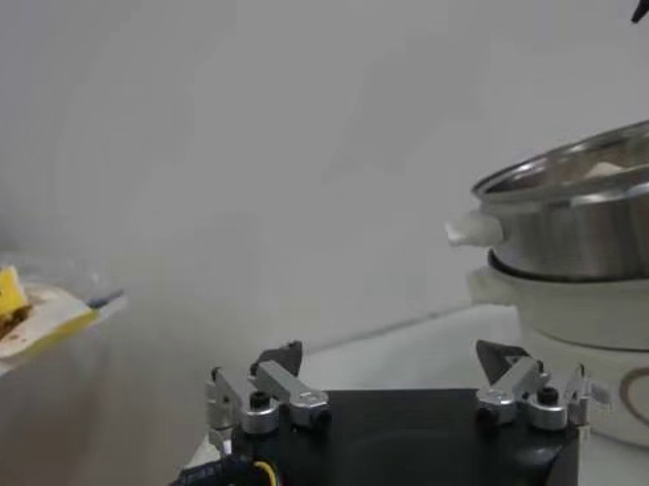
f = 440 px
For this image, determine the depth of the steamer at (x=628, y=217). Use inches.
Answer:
about 10.3 in
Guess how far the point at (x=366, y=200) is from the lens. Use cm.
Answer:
about 70.6 cm
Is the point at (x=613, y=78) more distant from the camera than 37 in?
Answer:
no
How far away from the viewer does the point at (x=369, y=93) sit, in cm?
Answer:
about 67.3 cm
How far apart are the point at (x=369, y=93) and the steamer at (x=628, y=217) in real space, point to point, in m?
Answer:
about 0.483 m
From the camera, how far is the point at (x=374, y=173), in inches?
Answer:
about 27.4 in
